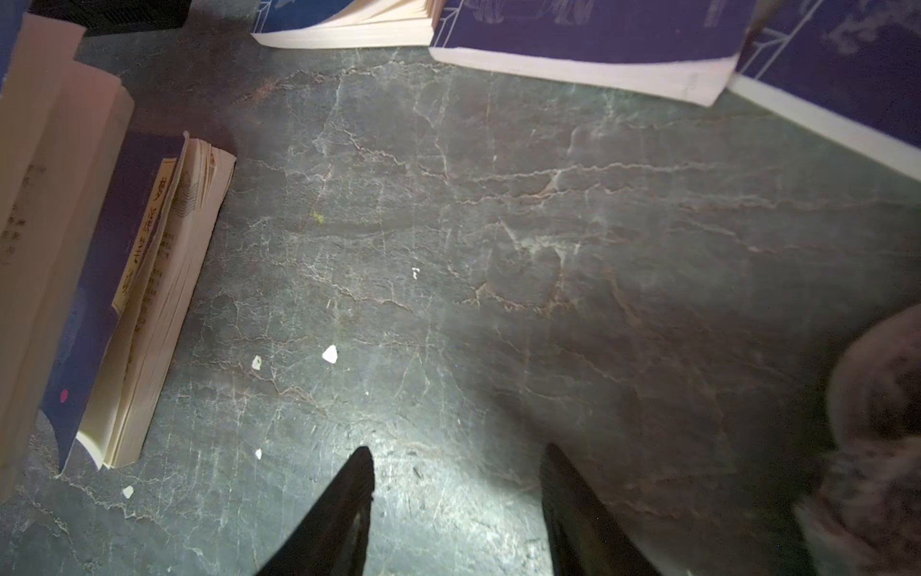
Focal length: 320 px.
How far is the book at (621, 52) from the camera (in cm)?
13.8
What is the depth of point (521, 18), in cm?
15.3
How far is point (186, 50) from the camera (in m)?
0.25
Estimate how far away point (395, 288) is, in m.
0.16
